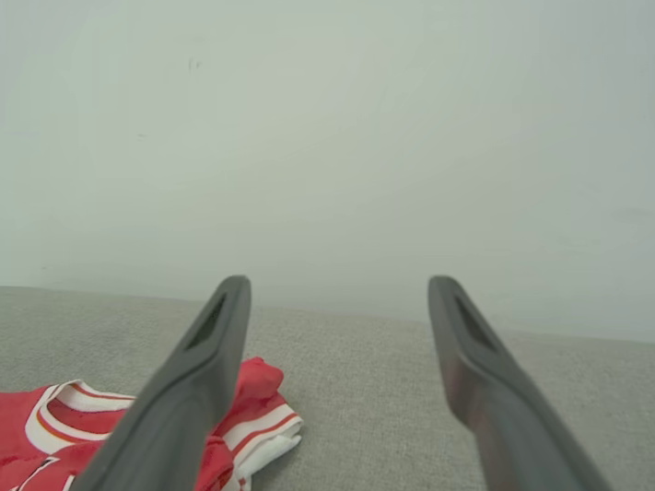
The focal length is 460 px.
### the camera and the spot at pixel 274,79 less than 30 cm apart? Answer yes or no.
No.

### Give me the direct distance from the spot at pixel 273,436 to the spot at pixel 69,146.
The Euclidean distance from the spot at pixel 273,436 to the spot at pixel 69,146 measures 62.4 cm.

### How far away does the spot at pixel 186,396 sit from the point where this was shot?
The spot at pixel 186,396 appears at a camera distance of 7.6 cm.

### please estimate depth for the spot at pixel 287,381
Looking through the camera, the spot at pixel 287,381 is about 33.8 cm away.

### Of the spot at pixel 257,251 and the spot at pixel 273,436, which lies nearer to the camera?
Comparing the spot at pixel 257,251 with the spot at pixel 273,436, the nearer to the camera is the spot at pixel 273,436.

### What distance separates the spot at pixel 274,79 from the spot at pixel 257,251?
As the crow flies, the spot at pixel 274,79 to the spot at pixel 257,251 is 23.9 cm.

### From where this photo was taken, how far away is the spot at pixel 220,200?
The distance from the camera to the spot at pixel 220,200 is 65.2 cm.

### What's the camera depth reading for the spot at pixel 69,146?
The camera is separated from the spot at pixel 69,146 by 69.4 cm.

